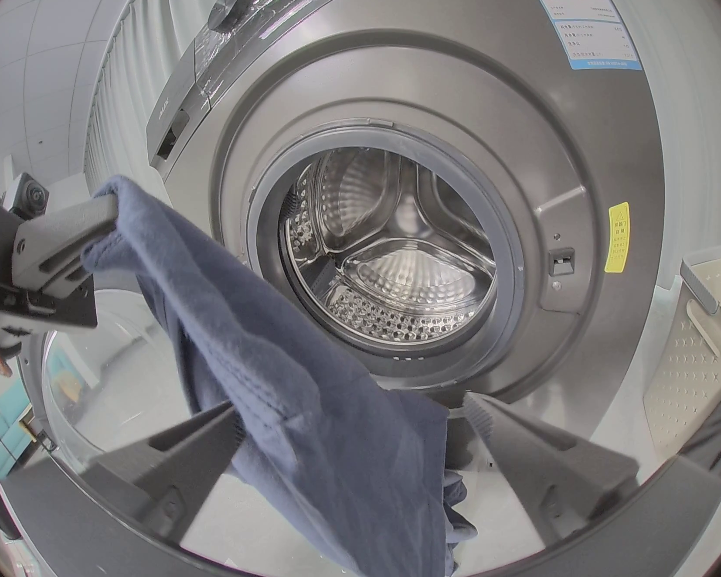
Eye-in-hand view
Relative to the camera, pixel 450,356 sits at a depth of 27.7 centimeters.
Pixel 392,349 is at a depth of 35.9 centimeters.
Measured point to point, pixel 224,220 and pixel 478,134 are 30.9 centimeters apart.
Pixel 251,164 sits 21.4 centimeters from the camera.
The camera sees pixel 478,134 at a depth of 12.7 centimeters.
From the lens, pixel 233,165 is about 22.1 centimeters away.
